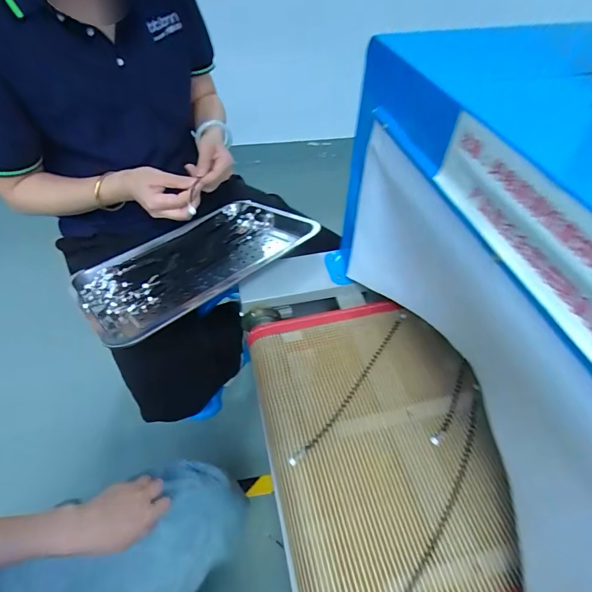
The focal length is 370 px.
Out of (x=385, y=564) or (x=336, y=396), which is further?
(x=336, y=396)

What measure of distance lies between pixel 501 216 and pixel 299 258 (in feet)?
1.33

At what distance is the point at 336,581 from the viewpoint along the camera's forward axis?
37.0 centimetres

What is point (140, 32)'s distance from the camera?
0.67 m

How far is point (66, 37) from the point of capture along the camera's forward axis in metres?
0.57

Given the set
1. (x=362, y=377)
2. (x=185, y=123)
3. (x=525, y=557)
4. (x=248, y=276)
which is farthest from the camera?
(x=185, y=123)

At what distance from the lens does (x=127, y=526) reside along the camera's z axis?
412mm

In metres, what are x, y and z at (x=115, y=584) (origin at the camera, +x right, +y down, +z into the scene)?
(-0.212, 0.339, 0.429)

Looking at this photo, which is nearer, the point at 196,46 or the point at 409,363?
the point at 409,363

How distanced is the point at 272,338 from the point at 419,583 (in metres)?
0.33

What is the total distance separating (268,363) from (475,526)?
0.31 metres

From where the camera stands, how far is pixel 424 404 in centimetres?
48.4

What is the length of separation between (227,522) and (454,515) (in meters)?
0.32

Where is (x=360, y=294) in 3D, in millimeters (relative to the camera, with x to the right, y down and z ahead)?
(111, -2, 628)

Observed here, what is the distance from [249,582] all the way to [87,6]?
3.842 ft

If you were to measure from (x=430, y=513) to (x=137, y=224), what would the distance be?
0.67 metres

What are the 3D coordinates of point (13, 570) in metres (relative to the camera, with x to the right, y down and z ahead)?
(-0.301, 0.292, 0.389)

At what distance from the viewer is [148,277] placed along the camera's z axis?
60.9cm

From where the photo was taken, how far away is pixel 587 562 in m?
0.28

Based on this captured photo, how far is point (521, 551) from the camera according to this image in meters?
0.35

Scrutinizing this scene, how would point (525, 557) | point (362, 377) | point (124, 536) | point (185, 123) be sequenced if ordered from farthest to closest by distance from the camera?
point (185, 123)
point (362, 377)
point (124, 536)
point (525, 557)

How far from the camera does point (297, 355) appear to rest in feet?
1.73
